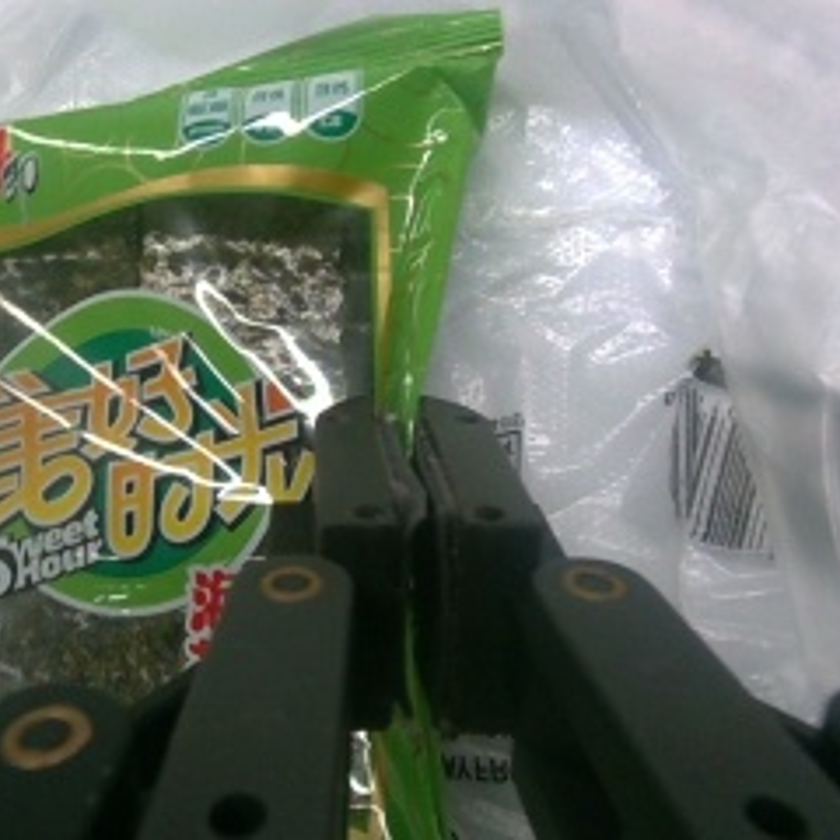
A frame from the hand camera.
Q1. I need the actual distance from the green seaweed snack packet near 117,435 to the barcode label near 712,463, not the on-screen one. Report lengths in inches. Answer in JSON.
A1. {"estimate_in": 3.3}

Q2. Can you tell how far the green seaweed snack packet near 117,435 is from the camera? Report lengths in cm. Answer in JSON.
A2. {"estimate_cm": 10.7}

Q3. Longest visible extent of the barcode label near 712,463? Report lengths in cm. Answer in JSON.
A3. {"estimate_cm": 2.7}

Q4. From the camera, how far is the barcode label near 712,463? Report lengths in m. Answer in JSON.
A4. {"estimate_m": 0.108}

